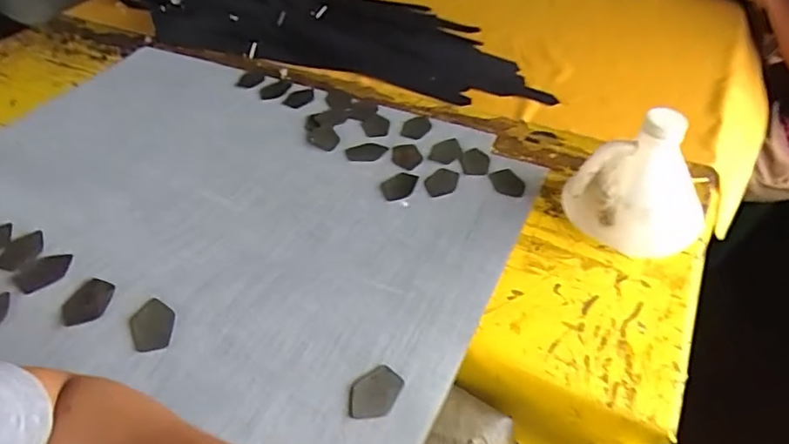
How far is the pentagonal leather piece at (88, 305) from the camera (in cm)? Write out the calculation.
Endpoints: (108, 282), (66, 326)
Real span ≈ 5.9 cm
Apparent span = sqrt((108 - 66)^2 + (326 - 282)^2) = 61 px
Focal length ≈ 550 px
Distance = focal length * real span / apparent span = 550 * 5.9 / 61 = 53.2 cm
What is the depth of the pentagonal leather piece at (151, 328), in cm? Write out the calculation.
Endpoints: (152, 298), (152, 351)
Real span ≈ 5.1 cm
Apparent span = 351 - 298 = 53 px
Distance = focal length * real span / apparent span = 550 * 5.1 / 53 = 52.9 cm
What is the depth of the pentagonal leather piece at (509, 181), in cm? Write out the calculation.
Endpoints: (493, 172), (521, 196)
Real span ≈ 4.8 cm
Apparent span = sqrt((521 - 493)^2 + (196 - 172)^2) = 37 px
Distance = focal length * real span / apparent span = 550 * 4.8 / 37 = 71.4 cm
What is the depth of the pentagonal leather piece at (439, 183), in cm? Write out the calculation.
Endpoints: (423, 183), (457, 182)
Real span ≈ 4.4 cm
Apparent span = sqrt((457 - 423)^2 + (183 - 182)^2) = 34 px
Distance = focal length * real span / apparent span = 550 * 4.4 / 34 = 71.2 cm
